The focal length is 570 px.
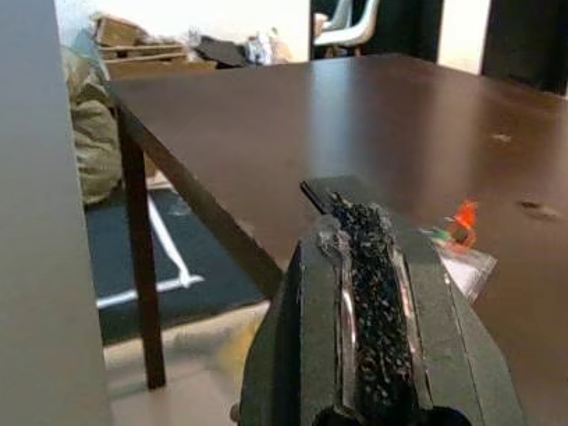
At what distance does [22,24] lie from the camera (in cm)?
62.8

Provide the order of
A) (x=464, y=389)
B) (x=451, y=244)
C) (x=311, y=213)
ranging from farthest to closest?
(x=311, y=213)
(x=451, y=244)
(x=464, y=389)

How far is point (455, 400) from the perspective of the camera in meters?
0.070

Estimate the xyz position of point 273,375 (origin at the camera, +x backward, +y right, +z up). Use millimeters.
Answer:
(-73, -1, -20)

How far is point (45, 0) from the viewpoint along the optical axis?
62.7cm

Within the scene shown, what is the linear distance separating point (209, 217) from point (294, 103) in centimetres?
36.6

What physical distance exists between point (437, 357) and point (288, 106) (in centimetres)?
80.4

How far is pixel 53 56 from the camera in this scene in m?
0.657

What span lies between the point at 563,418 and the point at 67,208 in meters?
0.622

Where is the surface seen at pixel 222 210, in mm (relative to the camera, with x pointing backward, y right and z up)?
(-533, -57, 2)

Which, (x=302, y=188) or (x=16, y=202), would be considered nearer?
(x=302, y=188)

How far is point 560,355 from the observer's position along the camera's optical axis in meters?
0.339

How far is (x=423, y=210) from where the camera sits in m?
0.520

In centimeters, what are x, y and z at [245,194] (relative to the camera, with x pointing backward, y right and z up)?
(-56.3, -3.7, 1.9)

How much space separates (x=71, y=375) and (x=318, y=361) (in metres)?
0.853

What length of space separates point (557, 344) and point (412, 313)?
31.4 cm

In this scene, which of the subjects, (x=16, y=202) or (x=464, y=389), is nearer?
(x=464, y=389)

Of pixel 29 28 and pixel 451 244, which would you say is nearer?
pixel 451 244

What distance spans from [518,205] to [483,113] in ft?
1.115

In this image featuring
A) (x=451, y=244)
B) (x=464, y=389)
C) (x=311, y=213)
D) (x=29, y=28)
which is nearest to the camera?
(x=464, y=389)

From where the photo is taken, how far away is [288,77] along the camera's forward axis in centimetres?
103.8

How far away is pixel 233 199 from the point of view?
549mm

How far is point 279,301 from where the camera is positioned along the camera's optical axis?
0.083m
